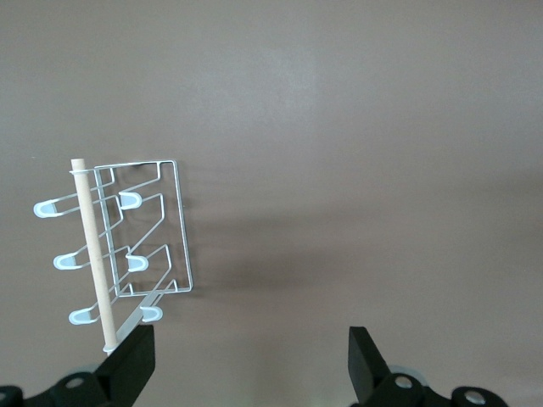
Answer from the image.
Q: For my depth test, please say which of the spot at (19, 102) and the spot at (150, 385) is the farther object.
A: The spot at (150, 385)
Q: Where along the depth axis is the spot at (112, 124), counting from the camera?
A: 20.5 inches
Q: Judging from the image, how far is the spot at (99, 170) from the spot at (198, 26)?
A: 10.8 inches
Q: How far away does the spot at (198, 26) sit from the point where this was shot?
A: 19.5 inches
Q: the depth at the spot at (478, 223)?
A: 22.2 inches
Q: the depth at the spot at (69, 187)?
A: 21.3 inches
Q: Find the depth of the spot at (99, 170).
A: 21.0 inches
Q: How far is it from the spot at (112, 124) over to the spot at (69, 187)?
A: 5.1 inches
